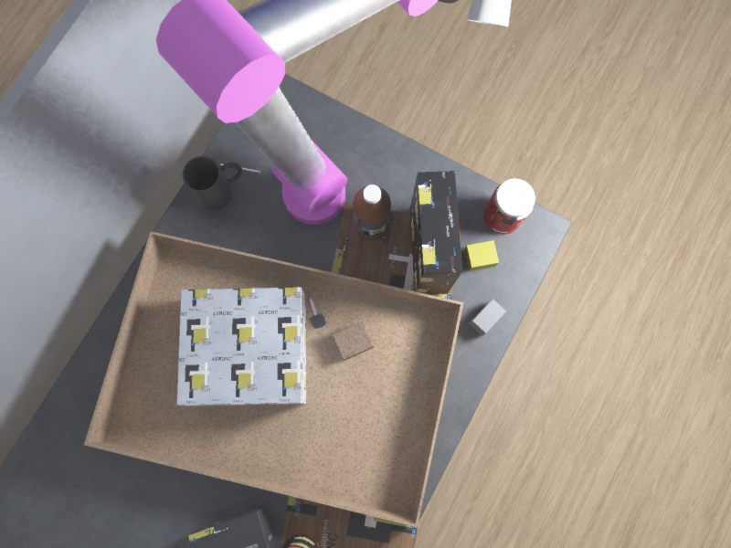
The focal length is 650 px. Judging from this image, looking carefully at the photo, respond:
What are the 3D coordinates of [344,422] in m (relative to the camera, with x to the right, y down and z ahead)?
(-0.039, 0.278, 1.225)

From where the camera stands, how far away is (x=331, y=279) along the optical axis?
4.129 ft

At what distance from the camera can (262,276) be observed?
128.3 cm

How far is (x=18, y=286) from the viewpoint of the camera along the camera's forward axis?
42.64 inches

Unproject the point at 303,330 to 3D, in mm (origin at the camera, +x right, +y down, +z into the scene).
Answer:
(-115, 105, 1220)

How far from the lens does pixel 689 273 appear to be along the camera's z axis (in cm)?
204.0

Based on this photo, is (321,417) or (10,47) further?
(10,47)

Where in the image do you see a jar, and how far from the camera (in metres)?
(509, 206), 1.185 metres

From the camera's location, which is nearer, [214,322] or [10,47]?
[214,322]

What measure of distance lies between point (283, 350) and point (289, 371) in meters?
0.039

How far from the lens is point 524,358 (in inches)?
78.25

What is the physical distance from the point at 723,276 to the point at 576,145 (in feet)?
2.006

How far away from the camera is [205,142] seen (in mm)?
1460

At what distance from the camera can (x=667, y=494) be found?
6.249 feet

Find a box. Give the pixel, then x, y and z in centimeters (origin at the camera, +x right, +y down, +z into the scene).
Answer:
(353, 341), at (-2.3, 12.6, 122.5)

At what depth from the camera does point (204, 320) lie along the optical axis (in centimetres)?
117.4

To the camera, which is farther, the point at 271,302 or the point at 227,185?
the point at 227,185

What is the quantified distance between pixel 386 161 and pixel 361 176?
0.199 ft

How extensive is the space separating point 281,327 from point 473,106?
1288mm
